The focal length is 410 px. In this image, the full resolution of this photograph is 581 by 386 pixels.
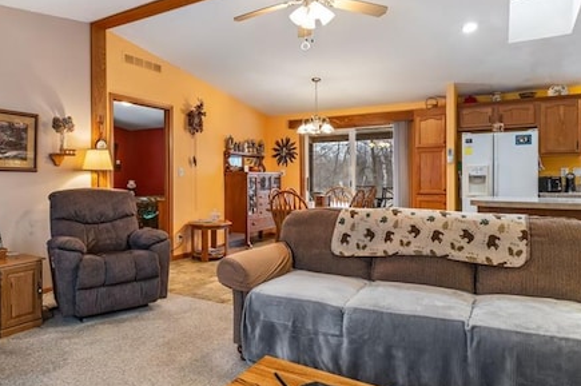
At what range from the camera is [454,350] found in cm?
194

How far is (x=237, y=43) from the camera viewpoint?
15.7ft

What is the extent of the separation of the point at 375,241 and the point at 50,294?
324 cm

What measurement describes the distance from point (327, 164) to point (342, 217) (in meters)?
4.91

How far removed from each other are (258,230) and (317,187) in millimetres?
1619

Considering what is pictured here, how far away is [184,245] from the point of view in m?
5.77

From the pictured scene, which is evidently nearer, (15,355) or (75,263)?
(15,355)

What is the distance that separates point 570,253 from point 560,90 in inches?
162

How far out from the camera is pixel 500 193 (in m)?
5.47

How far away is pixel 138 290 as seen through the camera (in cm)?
338

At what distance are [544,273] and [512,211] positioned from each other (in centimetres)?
144

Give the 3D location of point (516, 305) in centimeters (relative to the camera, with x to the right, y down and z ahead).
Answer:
(110, 55, 215)

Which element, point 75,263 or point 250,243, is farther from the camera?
point 250,243

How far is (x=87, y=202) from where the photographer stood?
360cm

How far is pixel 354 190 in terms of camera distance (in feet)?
24.4

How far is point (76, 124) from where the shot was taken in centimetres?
422

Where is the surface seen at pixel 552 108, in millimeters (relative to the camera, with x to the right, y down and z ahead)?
(3324, -1085, 5562)

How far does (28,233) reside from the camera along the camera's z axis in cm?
380

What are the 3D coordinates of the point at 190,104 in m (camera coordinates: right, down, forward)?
(-1.45, -1.27, 5.77)

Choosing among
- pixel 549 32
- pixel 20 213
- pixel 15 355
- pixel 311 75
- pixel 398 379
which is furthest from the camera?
pixel 311 75

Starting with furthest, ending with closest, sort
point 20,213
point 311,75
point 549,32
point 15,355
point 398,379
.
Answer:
point 311,75 > point 549,32 > point 20,213 > point 15,355 > point 398,379

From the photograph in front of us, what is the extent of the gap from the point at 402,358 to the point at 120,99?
4.18 metres

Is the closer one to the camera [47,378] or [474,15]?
[47,378]
